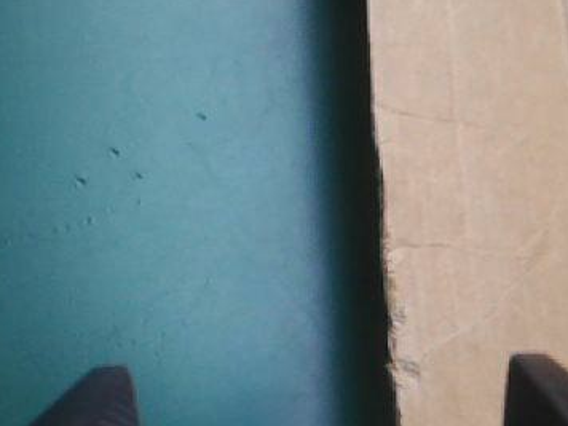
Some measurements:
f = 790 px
The spot at column 243, row 280 lies at roughly 23.8 centimetres from the camera.
The image puts the spot at column 244, row 16 at a depth of 25.9 centimetres.
The spot at column 80, row 184 has a depth from the camera of 23.5 centimetres.
The distance between the lens and the spot at column 552, row 236 is 26.4 centimetres.
The scene depth at the spot at column 21, row 254 is 22.8 centimetres.
The vector from the spot at column 386, row 98 to the spot at column 173, row 407 has a length of 11.8 centimetres.
